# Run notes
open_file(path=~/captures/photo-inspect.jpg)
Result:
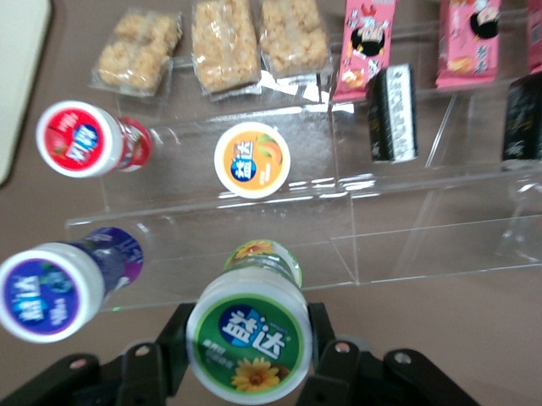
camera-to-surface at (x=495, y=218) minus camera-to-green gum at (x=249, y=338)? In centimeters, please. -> 26.7 cm.
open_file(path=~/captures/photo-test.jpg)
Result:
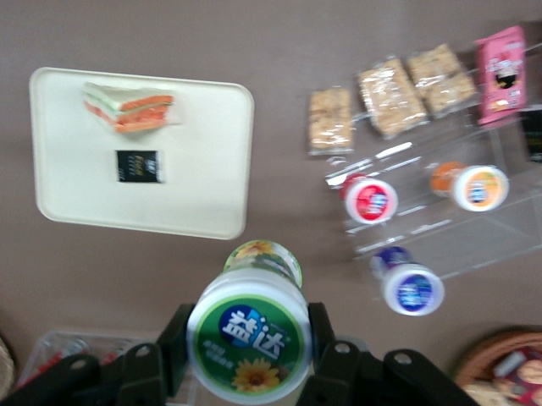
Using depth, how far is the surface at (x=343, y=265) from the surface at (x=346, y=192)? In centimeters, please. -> 21.3 cm.
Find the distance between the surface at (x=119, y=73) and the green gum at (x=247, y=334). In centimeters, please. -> 55.0 cm.
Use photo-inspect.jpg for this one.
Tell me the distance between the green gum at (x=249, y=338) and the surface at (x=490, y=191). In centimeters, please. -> 38.7 cm.
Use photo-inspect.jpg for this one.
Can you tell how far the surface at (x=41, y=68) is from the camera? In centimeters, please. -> 39.6 cm.
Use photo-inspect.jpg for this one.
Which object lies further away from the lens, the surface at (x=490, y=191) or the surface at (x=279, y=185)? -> The surface at (x=490, y=191).
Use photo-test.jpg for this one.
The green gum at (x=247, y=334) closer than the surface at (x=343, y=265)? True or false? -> True.
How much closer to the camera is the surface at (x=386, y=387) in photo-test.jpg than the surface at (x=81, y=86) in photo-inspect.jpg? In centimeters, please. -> 30.2 cm.
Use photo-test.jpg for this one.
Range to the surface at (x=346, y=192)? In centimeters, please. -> 41.8 cm.
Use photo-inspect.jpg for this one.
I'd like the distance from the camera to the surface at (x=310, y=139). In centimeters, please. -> 39.2 cm.
